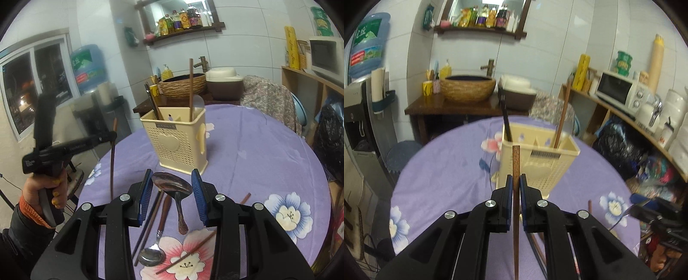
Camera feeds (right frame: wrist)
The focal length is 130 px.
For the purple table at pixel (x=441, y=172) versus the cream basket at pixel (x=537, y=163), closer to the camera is the cream basket.
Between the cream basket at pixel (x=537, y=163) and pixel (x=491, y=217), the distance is 7 inches.
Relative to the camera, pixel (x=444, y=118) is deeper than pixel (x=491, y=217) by 37 inches.
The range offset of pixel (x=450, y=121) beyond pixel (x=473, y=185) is 29 inches.
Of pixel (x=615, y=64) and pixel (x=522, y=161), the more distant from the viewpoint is pixel (x=615, y=64).
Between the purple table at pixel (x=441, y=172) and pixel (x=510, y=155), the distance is 8 inches.
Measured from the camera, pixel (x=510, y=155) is 8 inches away.
